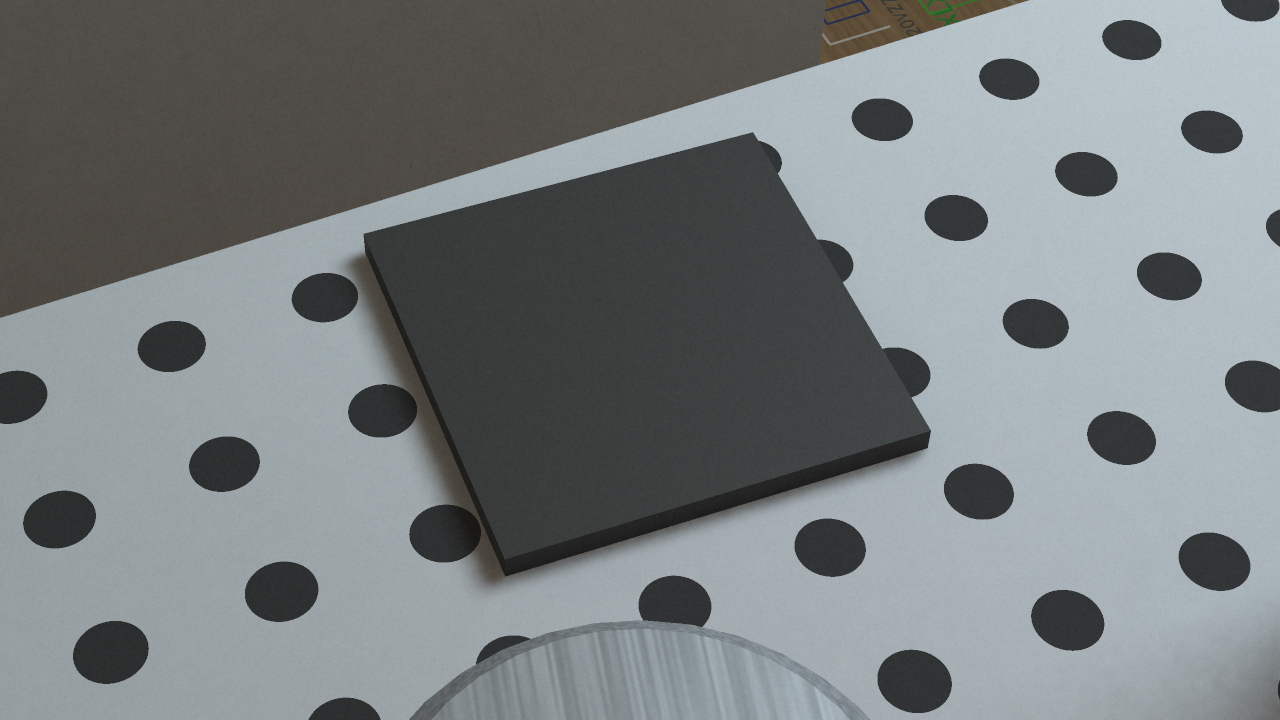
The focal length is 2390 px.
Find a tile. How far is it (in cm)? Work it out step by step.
Position in the image: (638, 350)
Edge pixels: (432, 406), (841, 281)
Size in the image = √((841 - 432)² + (406 - 281)²) = 428 px
True size ≈ 9.0 cm
Distance from the camera = focal length · true size / size in the image = 2390 · 9.0 / 428 = 50.3 cm
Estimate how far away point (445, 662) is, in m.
0.44
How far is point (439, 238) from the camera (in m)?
0.50
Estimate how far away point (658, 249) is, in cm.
50.1
